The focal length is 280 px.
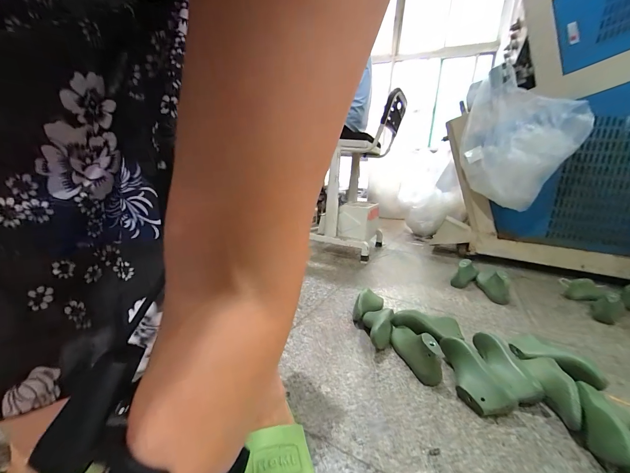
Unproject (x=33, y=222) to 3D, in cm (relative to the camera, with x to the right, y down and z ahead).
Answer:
(-22.6, -1.2, 22.8)

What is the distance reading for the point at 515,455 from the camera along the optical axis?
464 millimetres

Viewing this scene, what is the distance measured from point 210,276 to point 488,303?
1138 millimetres

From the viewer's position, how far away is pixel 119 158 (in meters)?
0.27

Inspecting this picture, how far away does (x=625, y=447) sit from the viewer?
0.48 meters

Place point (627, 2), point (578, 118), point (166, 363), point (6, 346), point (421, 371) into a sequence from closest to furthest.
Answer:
point (166, 363)
point (6, 346)
point (421, 371)
point (578, 118)
point (627, 2)

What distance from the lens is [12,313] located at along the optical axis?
0.731ft

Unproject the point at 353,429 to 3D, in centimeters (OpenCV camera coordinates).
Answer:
(6.6, 33.1, 48.6)

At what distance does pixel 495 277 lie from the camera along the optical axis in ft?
3.61

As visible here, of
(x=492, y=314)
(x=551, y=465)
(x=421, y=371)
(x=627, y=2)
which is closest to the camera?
(x=551, y=465)

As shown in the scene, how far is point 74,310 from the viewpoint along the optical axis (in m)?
0.26

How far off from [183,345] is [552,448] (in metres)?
0.66

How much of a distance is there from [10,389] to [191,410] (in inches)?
8.28

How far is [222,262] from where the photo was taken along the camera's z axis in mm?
134

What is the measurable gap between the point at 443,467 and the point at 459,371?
0.21 meters

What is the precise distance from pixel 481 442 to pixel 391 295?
1.779 ft

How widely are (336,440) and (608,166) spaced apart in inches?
71.63

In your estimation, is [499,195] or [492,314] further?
[499,195]

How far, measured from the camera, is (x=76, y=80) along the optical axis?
24.6cm

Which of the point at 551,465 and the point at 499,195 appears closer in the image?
the point at 551,465

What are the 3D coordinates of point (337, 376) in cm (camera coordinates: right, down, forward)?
(4.7, 29.5, 59.5)

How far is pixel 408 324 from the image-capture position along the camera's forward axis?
0.76 m

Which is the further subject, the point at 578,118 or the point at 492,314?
the point at 578,118
